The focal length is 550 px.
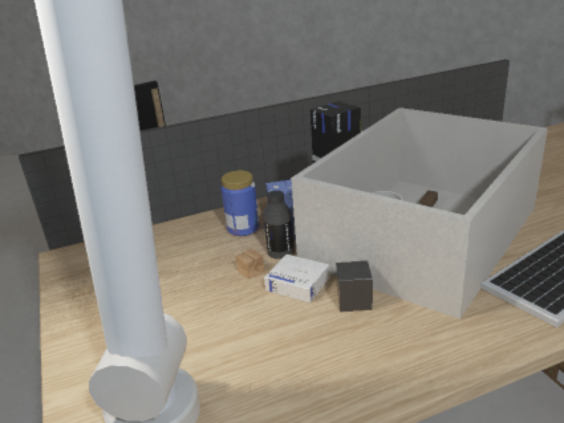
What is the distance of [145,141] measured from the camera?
1.365 m

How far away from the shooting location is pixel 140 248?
1.831 ft

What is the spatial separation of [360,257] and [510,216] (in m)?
0.276

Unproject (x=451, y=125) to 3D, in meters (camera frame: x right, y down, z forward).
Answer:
(0.345, -0.175, 1.117)

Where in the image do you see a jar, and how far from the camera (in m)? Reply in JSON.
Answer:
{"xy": [239, 203], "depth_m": 1.049}

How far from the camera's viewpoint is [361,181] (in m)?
1.093

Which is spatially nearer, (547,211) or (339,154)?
(339,154)

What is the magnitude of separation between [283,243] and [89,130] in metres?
0.552

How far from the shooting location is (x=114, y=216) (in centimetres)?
52.8

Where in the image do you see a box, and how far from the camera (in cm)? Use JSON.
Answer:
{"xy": [297, 277], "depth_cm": 90.3}

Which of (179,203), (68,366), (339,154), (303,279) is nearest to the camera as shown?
(68,366)

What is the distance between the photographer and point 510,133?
3.453 ft

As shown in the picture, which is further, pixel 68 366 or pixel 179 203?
pixel 179 203

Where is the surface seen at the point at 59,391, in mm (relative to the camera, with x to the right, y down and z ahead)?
(-308, 250, 756)

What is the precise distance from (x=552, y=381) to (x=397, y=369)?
4.444 ft

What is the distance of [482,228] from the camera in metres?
0.807

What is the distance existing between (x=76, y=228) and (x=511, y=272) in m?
1.027

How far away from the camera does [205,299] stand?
0.918 m

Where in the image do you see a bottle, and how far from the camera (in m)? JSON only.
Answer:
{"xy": [278, 226], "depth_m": 0.974}

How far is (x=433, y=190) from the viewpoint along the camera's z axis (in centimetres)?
119.7
